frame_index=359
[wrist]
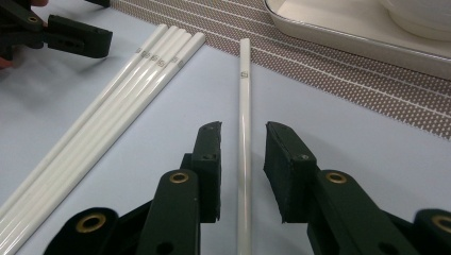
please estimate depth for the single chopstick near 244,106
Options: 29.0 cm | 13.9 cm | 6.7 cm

13.9 cm

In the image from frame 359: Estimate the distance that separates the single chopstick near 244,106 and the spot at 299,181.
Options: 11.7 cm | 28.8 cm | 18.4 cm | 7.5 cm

7.5 cm

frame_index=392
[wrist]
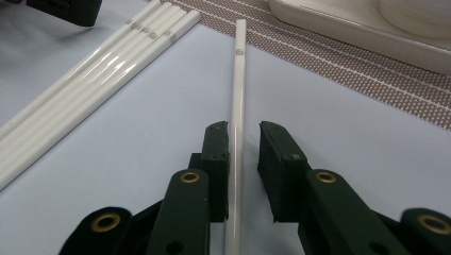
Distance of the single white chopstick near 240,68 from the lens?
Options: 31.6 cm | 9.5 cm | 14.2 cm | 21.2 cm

14.2 cm

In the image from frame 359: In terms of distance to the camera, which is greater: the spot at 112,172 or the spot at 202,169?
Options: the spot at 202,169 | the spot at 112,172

the spot at 112,172

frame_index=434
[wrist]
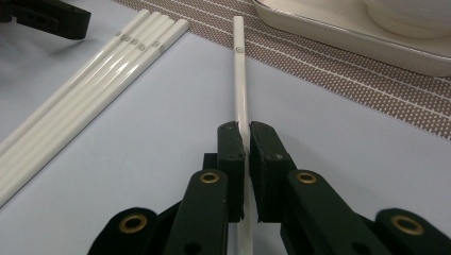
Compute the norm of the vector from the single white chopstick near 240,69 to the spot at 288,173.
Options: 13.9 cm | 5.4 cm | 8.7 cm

8.7 cm

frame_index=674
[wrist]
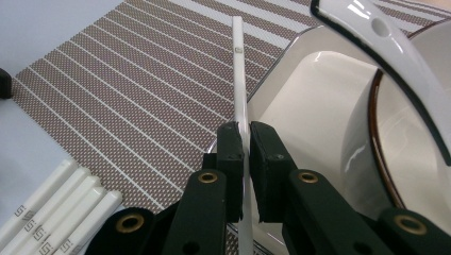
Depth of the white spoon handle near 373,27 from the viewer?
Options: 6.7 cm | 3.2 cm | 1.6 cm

6.7 cm

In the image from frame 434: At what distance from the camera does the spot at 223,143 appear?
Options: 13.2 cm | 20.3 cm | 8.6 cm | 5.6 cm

8.6 cm

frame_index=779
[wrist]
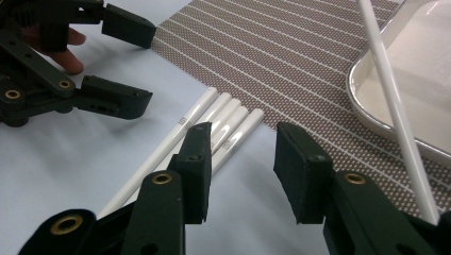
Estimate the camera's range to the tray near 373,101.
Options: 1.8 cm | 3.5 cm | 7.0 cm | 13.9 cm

13.9 cm

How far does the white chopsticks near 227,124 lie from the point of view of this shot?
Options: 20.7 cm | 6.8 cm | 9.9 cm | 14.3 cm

14.3 cm

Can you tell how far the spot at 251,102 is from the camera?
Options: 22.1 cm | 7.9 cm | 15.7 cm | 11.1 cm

15.7 cm

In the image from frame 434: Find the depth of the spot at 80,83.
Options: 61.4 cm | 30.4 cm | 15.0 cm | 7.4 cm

15.0 cm

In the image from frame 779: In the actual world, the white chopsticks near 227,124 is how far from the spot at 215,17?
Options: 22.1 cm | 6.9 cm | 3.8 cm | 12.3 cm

12.3 cm

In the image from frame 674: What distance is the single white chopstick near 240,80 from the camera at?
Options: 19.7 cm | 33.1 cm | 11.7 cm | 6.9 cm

11.7 cm

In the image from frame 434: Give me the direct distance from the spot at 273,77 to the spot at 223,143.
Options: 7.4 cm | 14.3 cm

7.4 cm

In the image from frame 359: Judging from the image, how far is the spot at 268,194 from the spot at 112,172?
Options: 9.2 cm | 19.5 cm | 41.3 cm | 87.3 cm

9.2 cm

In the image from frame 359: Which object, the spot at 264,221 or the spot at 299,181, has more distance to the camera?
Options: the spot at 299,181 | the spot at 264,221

the spot at 264,221

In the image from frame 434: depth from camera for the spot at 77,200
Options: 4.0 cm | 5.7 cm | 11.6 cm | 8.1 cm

11.6 cm

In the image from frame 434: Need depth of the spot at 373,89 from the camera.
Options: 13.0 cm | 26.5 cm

13.0 cm

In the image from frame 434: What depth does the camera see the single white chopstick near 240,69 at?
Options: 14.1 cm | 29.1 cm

14.1 cm

